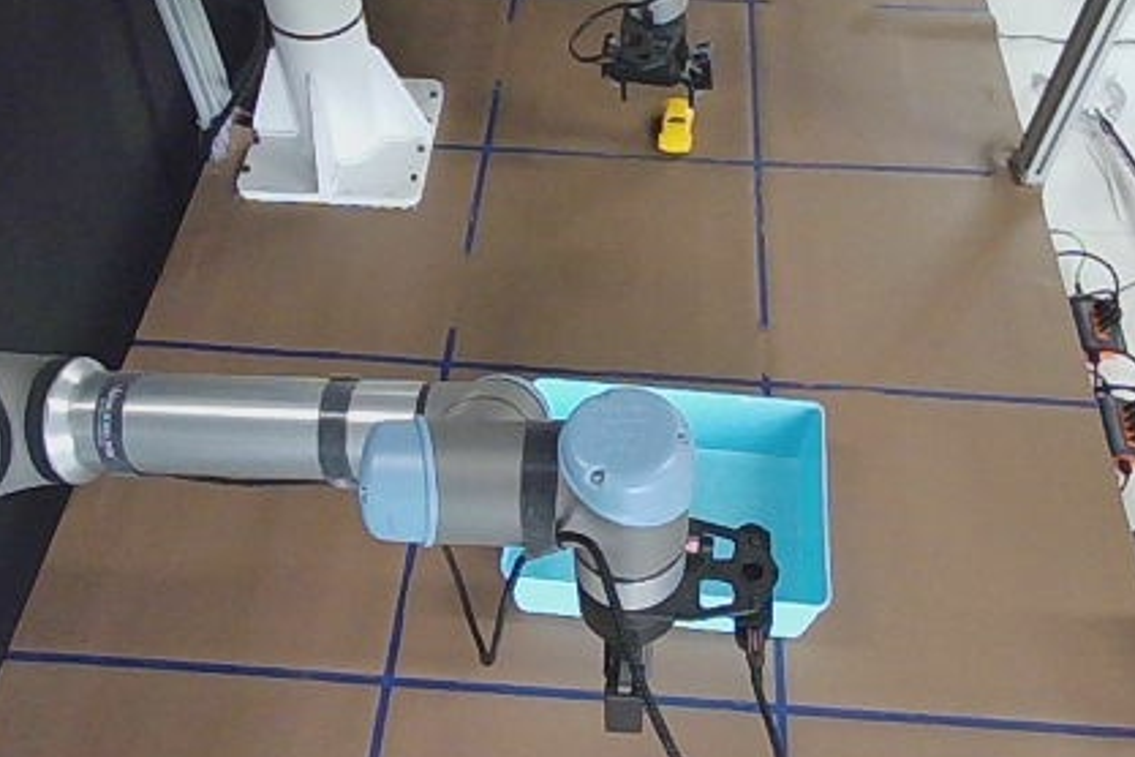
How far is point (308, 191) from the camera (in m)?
1.416
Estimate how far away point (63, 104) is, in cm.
122.7
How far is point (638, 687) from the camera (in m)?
0.696
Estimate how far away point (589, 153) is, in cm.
147.4
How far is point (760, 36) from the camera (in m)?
1.639
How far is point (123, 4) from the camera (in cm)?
135.9
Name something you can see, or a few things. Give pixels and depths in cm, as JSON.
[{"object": "aluminium frame post", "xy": [1100, 42], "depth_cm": 124.5}]
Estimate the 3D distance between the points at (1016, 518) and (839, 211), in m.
0.504
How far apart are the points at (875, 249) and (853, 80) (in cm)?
36.5
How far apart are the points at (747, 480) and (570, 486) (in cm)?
62.3
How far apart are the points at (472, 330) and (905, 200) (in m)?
0.643
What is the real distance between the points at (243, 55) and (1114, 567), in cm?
127.1
